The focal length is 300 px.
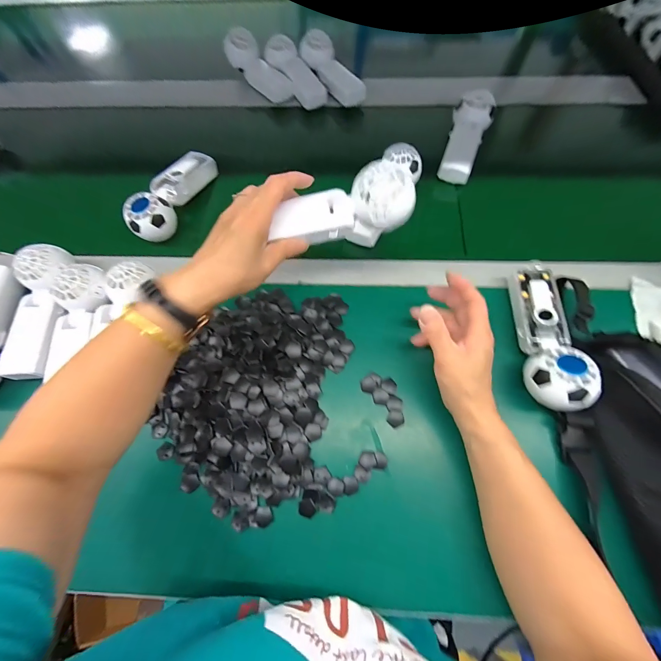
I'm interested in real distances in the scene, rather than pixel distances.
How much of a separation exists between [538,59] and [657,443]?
1076 mm

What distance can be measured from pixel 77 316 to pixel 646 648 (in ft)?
1.986

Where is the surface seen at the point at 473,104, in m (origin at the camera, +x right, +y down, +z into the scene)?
(0.234, -0.370, 0.486)

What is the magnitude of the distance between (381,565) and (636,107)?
0.915m

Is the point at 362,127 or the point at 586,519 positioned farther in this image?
the point at 362,127

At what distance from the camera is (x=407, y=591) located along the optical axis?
30.9 cm

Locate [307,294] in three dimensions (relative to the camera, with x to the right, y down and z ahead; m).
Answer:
(-0.032, -0.049, 0.404)

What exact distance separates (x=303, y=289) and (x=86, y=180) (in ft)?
1.834

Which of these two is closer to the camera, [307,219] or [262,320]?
[307,219]

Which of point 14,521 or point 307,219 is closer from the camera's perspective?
point 14,521

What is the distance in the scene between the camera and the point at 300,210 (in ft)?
1.030

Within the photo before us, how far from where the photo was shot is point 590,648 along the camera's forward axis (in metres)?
0.213

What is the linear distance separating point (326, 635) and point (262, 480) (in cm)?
13.5

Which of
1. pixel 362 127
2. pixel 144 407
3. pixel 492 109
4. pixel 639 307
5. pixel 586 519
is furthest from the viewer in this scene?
pixel 362 127

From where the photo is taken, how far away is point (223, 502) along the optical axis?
1.023 feet

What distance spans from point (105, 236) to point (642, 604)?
3.350ft

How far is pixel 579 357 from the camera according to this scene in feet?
0.991

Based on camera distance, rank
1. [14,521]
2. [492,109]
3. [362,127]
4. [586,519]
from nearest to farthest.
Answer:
[14,521] < [586,519] < [492,109] < [362,127]

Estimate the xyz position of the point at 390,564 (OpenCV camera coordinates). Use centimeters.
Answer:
(6.5, 25.4, 32.3)

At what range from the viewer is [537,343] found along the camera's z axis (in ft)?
1.101

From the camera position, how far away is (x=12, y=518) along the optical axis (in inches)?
7.22

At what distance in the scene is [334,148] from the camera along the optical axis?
24.76 inches

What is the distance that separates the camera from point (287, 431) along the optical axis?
32.5 cm
